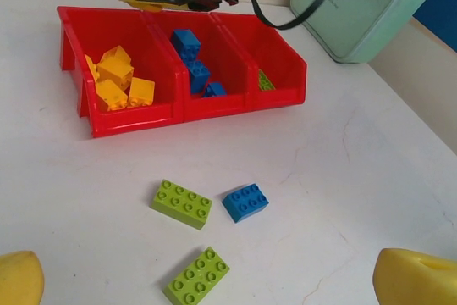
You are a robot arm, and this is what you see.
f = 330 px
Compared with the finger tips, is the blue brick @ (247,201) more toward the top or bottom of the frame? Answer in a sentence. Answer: The blue brick @ (247,201) is closer to the top edge than the finger tips.
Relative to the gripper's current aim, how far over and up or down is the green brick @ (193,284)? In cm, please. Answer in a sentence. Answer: Shift 1.1 centimetres to the left and 18.9 centimetres down.
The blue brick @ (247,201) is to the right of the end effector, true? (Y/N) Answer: Y.
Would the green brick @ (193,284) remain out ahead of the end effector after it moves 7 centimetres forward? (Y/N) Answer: Y.
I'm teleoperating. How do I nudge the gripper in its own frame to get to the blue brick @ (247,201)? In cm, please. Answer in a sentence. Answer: In the end effector's own frame, reaching the blue brick @ (247,201) takes a move of 5.2 centimetres to the right, 16.7 centimetres down and 26.8 centimetres forward.
